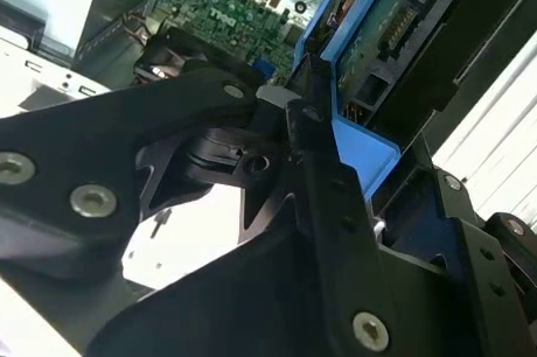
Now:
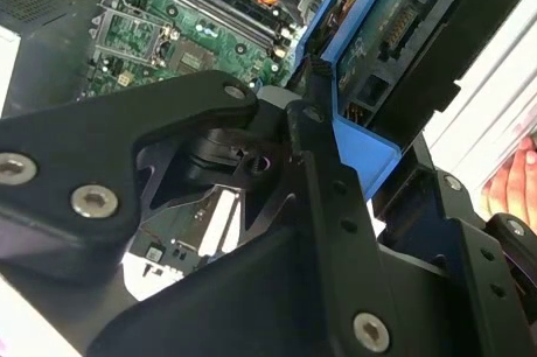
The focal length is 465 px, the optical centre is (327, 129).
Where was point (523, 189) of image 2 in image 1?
out of view
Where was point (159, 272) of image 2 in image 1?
hidden
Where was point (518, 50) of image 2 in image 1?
out of view
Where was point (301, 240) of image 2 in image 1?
on the gripper
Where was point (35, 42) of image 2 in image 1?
out of view
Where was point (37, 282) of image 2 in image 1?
on the gripper
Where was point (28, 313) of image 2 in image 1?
on the gripper
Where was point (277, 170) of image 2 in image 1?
on the gripper
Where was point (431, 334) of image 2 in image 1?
on the gripper
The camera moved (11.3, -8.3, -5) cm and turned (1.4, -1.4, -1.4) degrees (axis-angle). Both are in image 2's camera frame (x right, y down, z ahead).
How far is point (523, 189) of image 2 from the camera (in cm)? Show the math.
In image 1: out of view, so can't triangulate
Depth ≈ 50.7 cm
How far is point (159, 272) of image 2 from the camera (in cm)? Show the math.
In image 1: hidden, so can't triangulate
Depth ≈ 40.6 cm
